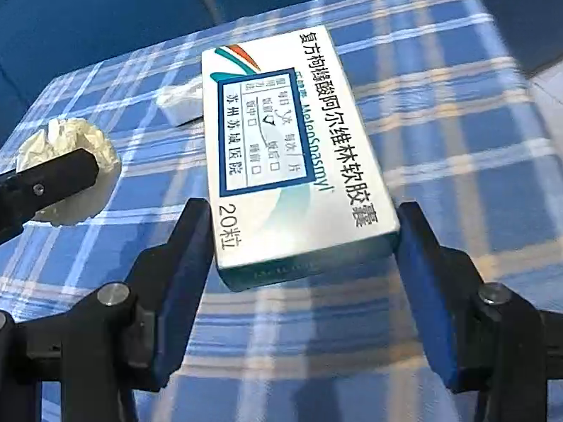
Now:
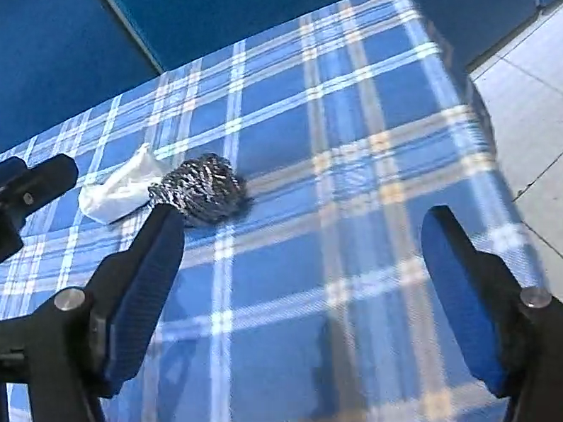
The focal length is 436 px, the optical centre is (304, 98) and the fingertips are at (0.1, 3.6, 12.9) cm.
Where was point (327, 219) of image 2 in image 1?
[390, 125]
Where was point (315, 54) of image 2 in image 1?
[385, 13]
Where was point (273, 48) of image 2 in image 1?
[348, 6]
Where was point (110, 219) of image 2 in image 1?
[181, 121]
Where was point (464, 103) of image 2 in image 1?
[512, 56]
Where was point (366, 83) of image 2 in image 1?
[430, 36]
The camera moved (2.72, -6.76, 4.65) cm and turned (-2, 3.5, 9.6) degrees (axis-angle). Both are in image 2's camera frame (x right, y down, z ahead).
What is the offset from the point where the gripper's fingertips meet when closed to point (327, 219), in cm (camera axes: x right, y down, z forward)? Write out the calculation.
Match in image 1: (390, 125)
Lens distortion: small
Without the rotation = (390, 125) rotated by (2, -3.5, -9.6) degrees = (365, 97)
Parallax in y = 97 - 219 = -122 px
Pixels from centre = 97 - 98 = -1 px
Depth = (focal length * move down - pixels from centre * move ahead) / parallax = (436 * (-6.76) - (-1) * 4.65) / (-122) = (-2947.36 - (-4.65)) / (-122) = -2942.71 / (-122) = 24.1 cm
Right of the camera ≈ 1.3 cm
Down from the camera ≈ 6.9 cm
From the fingertips = (right, down, depth) - fingertips = (1.3, 6.9, 24.1) - (0.1, 3.6, 12.9) = (1.2, 3.3, 11.2) cm
Would closing now pinch that exact spot? no
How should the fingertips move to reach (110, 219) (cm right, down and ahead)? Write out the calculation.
Match in image 1: (181, 121)
Lens distortion: too large to triangulate
Estimated depth ≈ 28.7 cm
Right of the camera ≈ -14.2 cm
Down from the camera ≈ 8.9 cm
From the fingertips = (right, down, depth) - fingertips = (-14.2, 8.9, 28.7) - (0.1, 3.6, 12.9) = (-14.3, 5.3, 15.8) cm
Would closing now pinch that exact spot? no
